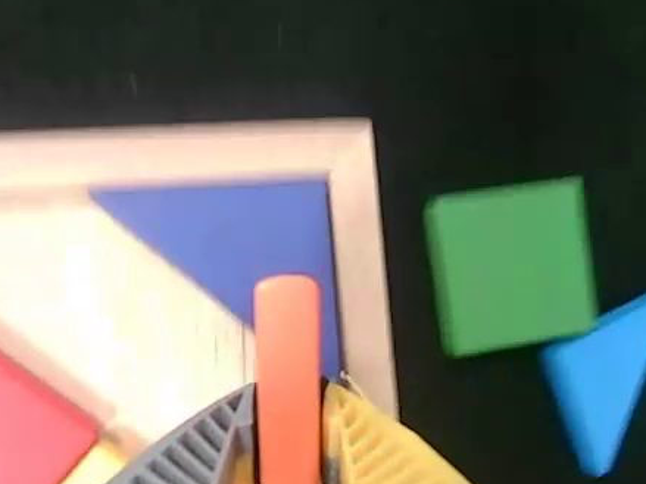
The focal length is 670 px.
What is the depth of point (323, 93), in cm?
14.8
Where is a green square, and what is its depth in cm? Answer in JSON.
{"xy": [512, 264], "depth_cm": 15.0}
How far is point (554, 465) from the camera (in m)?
0.164
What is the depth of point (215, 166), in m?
0.142
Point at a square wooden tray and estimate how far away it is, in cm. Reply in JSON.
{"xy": [358, 253], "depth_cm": 14.9}
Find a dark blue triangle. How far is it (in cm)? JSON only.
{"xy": [230, 230], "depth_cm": 14.4}
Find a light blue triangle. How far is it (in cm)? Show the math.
Position in the image: (608, 372)
Opposite edges: (545, 349), (641, 386)
Span in pixels = sqrt((641 - 545)^2 + (386 - 349)^2) = 103 px
Physical span ≈ 2.5 cm
Depth = focal length * physical span / span in pixels = 670 * 2.5 / 103 = 16.3 cm
